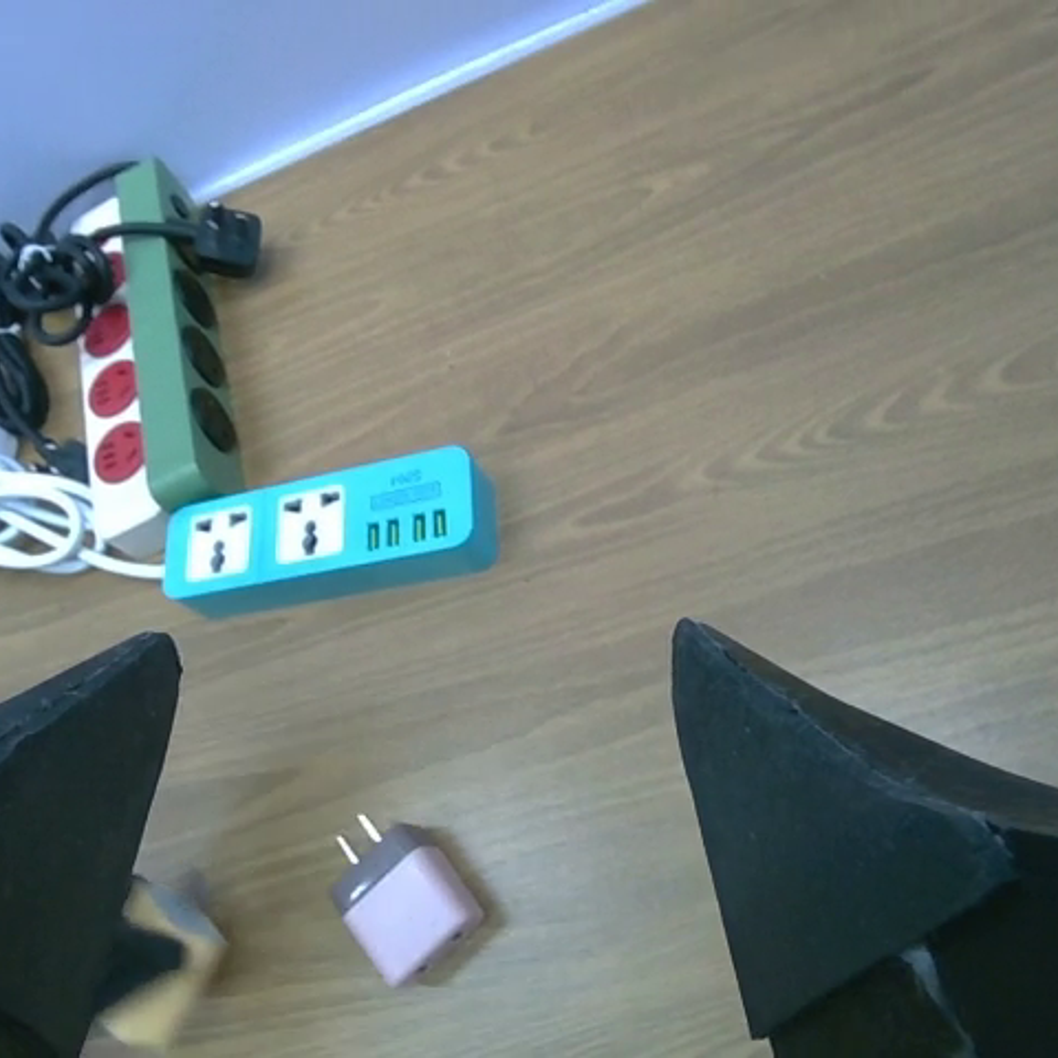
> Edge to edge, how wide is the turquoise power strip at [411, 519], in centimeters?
5.6 cm.
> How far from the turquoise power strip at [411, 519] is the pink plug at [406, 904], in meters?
0.155 m.
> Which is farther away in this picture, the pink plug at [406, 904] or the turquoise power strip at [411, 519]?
The turquoise power strip.
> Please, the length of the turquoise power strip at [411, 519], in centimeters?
16.1 cm.
